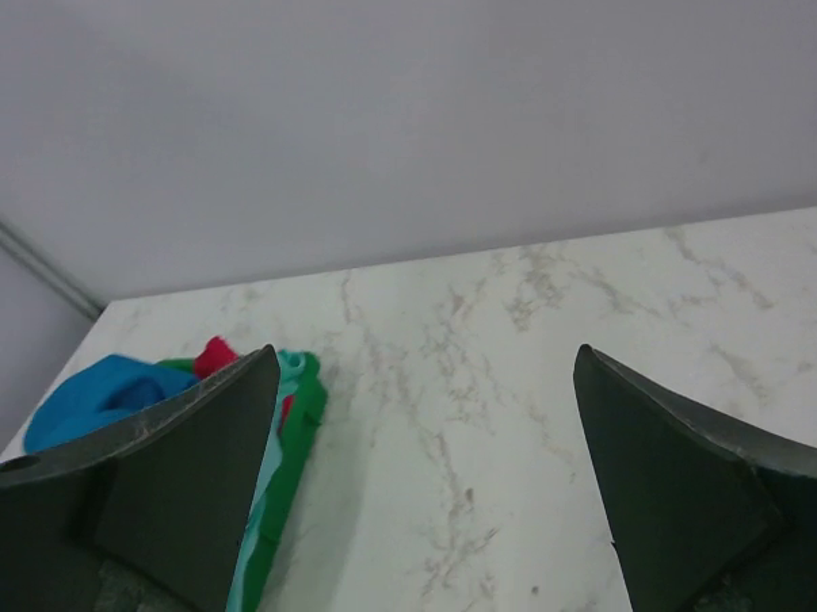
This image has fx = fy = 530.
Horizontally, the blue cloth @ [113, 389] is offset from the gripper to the left.
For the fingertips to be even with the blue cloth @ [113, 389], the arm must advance 16.2 cm.
